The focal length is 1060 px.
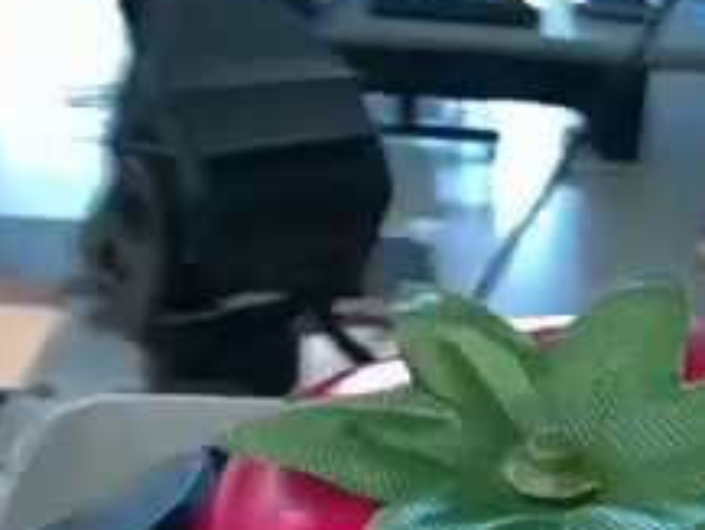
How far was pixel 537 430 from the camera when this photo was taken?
74 millimetres

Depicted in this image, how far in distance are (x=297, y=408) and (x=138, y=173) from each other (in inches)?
9.74

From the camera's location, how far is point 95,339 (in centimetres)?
45.4

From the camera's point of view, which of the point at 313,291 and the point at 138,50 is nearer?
the point at 138,50

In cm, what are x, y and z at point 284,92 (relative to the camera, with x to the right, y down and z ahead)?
(-2.0, -5.2, 32.7)

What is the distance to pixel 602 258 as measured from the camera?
2712mm

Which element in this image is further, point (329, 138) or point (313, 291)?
point (313, 291)

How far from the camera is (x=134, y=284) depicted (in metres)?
0.34

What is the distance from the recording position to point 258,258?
332 millimetres

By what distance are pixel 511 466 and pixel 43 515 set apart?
23.0 cm

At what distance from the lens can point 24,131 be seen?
3.42 meters

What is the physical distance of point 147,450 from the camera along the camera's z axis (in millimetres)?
300

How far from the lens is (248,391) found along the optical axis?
354mm

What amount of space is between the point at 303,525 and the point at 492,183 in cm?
292.0

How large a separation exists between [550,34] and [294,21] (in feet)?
2.03

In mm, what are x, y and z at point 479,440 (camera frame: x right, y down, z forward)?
(9, 13, 74)

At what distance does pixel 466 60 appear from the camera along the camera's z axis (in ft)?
3.02

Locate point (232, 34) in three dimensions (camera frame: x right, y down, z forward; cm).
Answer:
(-3.5, -6.9, 32.9)
